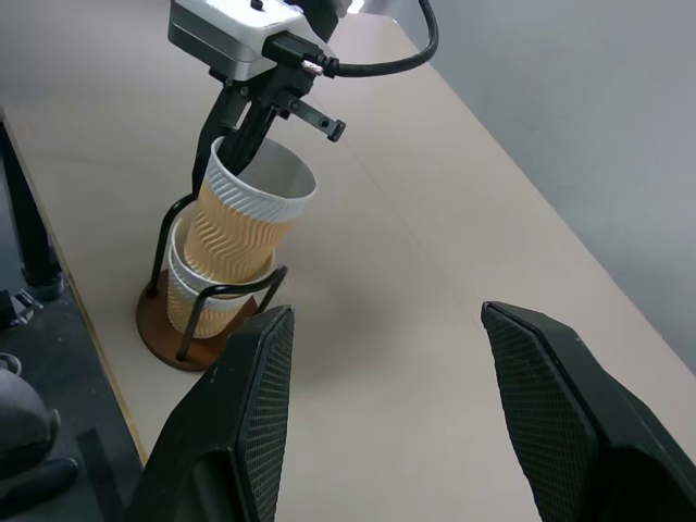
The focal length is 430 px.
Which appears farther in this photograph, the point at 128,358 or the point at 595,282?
the point at 595,282

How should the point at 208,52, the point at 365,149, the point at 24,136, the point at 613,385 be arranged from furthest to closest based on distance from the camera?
1. the point at 365,149
2. the point at 24,136
3. the point at 208,52
4. the point at 613,385

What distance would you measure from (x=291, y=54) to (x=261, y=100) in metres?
0.04

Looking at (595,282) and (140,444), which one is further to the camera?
(595,282)

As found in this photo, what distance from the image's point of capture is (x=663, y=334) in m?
0.68

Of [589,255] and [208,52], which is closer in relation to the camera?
[208,52]

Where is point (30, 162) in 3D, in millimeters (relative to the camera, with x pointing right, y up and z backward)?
(-296, 95, -403)

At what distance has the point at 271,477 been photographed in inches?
2.90

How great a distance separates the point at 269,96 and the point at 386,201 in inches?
14.80

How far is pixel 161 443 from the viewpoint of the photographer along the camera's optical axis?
62 millimetres

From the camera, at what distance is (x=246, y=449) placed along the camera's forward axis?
0.201 ft

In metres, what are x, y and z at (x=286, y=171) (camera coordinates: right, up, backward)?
(-0.039, 0.062, -0.290)

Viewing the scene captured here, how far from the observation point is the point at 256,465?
65mm

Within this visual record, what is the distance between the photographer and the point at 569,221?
0.77 metres

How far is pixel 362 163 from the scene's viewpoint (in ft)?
2.05

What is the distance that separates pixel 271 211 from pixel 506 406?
18.7 centimetres

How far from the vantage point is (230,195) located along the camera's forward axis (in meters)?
0.24

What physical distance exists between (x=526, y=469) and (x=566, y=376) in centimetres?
2.4

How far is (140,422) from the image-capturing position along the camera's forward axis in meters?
0.32

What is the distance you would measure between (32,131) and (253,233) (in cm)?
32.1

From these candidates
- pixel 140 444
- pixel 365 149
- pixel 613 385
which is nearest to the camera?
pixel 613 385

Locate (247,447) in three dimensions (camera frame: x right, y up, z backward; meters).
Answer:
(-0.014, -0.026, -0.062)

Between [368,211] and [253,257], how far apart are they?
310mm
